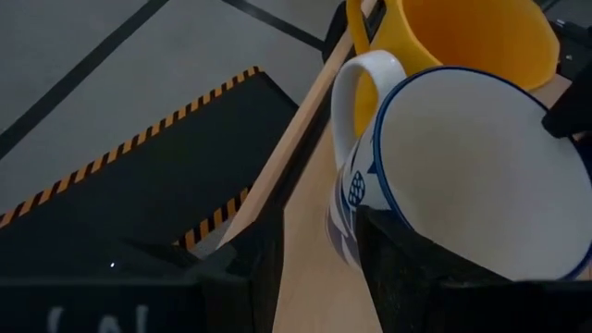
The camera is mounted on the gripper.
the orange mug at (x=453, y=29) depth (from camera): 185 millimeters
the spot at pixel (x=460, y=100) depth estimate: 117 millimeters
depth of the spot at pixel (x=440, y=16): 180 millimeters
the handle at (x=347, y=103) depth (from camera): 155 millimeters
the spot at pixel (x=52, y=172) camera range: 1118 millimeters
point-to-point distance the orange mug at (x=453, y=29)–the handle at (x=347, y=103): 95 millimeters
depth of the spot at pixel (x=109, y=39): 1371 millimeters
